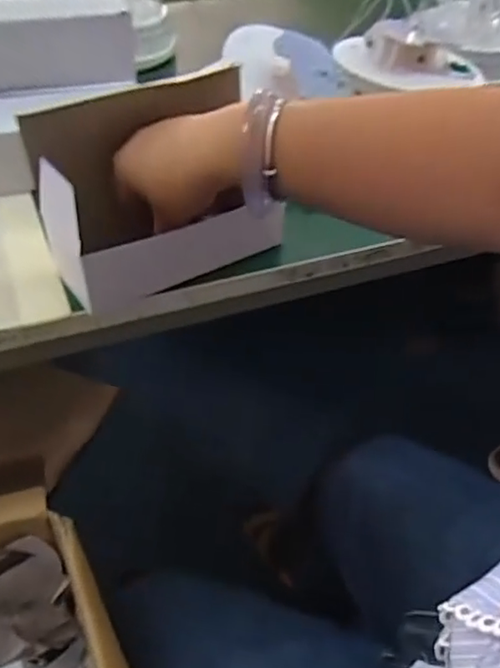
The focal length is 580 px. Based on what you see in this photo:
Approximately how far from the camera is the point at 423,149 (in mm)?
347

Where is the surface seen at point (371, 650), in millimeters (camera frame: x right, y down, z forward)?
(95, 246, 415)

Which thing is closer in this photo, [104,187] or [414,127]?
[414,127]

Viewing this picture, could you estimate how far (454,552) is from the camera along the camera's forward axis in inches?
18.22

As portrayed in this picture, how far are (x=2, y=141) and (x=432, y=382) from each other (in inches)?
40.96

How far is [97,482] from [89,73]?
909mm

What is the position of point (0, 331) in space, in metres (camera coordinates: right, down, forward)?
(-0.173, 0.002, 0.407)

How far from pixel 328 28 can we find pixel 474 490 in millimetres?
842

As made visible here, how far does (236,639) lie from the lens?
17.04 inches

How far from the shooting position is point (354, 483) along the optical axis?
0.63 m

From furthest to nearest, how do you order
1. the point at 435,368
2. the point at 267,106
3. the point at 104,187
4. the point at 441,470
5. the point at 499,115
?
the point at 435,368 → the point at 441,470 → the point at 104,187 → the point at 267,106 → the point at 499,115

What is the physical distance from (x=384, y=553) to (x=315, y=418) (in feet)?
2.90

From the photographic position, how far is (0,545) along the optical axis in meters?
0.45

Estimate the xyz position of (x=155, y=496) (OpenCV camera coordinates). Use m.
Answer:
(-0.216, 0.376, 1.271)

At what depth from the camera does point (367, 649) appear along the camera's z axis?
1.367 ft

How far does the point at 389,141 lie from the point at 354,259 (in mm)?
163

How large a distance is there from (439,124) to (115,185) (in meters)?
0.22

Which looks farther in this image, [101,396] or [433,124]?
[101,396]

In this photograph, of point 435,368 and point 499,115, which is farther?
point 435,368

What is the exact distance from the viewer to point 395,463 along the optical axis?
23.85 inches

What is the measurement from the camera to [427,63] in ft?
2.08

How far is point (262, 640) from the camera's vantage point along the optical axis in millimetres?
431

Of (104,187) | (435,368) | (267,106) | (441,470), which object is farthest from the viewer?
(435,368)
